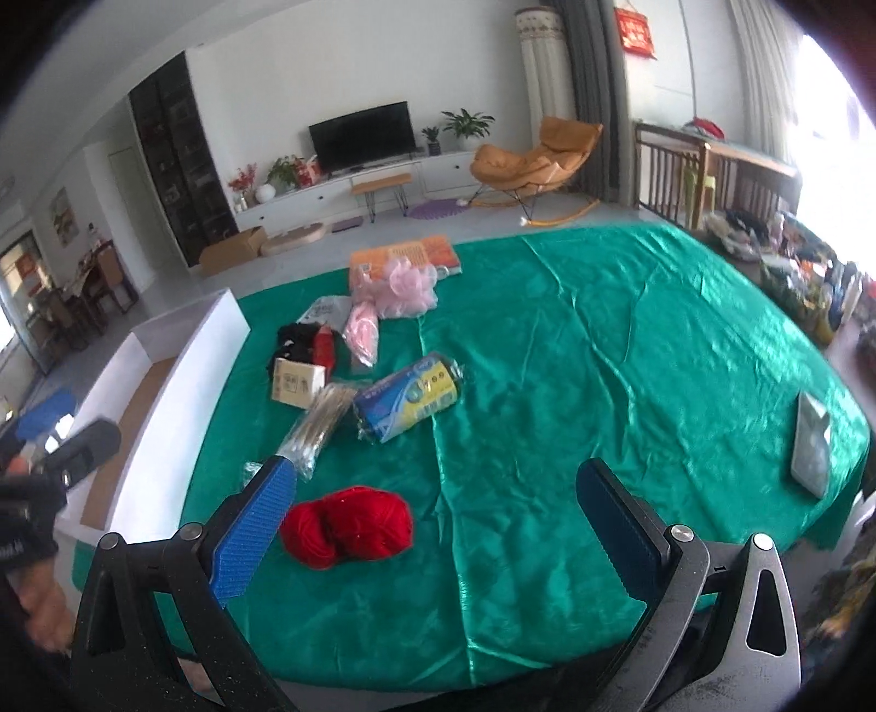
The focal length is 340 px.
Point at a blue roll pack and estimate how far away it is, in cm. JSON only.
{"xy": [411, 403], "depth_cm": 33.4}
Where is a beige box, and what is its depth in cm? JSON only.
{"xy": [298, 382], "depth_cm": 39.6}
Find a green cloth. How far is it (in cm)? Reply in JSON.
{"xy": [602, 356], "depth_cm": 38.7}
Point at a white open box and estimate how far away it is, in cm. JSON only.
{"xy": [180, 384], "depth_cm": 36.6}
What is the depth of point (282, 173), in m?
2.453
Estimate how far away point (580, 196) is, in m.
2.303
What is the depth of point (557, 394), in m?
0.362
